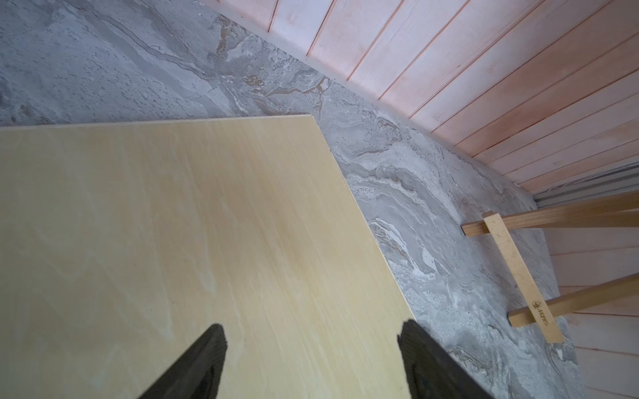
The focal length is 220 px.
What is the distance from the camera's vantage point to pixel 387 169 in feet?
1.082

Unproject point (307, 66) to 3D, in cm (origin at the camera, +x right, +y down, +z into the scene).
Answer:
(-0.9, -18.1, 31.5)

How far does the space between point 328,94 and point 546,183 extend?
0.632 m

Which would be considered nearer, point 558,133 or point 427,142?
point 427,142

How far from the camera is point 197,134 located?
0.209 metres

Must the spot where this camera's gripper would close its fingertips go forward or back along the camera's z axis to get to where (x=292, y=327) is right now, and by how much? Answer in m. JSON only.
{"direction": "forward", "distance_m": 0.084}

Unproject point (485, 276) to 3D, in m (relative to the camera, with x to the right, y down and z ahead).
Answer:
(0.280, 0.110, 0.365)

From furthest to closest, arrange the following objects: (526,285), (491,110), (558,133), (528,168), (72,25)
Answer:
(528,168)
(558,133)
(491,110)
(526,285)
(72,25)

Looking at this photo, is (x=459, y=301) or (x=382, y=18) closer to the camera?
(x=382, y=18)

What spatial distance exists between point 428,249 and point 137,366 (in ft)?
1.081

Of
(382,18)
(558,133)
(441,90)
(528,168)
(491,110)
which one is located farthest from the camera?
(528,168)

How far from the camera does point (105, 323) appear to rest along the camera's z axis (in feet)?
0.432

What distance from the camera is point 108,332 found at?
131 mm

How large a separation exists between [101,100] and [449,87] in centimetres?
45.1

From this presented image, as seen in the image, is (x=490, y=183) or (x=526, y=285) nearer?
(x=526, y=285)

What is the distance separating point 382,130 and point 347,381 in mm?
306

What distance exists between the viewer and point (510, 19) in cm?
28.1

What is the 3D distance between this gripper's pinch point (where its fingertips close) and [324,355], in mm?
110

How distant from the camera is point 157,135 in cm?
19.2

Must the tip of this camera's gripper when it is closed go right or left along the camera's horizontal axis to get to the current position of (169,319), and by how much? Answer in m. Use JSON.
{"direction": "left", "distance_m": 0.095}

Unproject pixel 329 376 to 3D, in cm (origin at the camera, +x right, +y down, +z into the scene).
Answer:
(1.3, 12.9, 17.9)

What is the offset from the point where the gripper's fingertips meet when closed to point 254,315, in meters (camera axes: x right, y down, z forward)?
(-0.045, 0.029, 0.074)

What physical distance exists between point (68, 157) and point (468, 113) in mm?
536

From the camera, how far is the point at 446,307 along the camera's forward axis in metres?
0.305

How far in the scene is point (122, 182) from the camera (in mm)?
165

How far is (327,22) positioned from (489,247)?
1.403ft

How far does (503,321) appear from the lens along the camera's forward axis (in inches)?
13.94
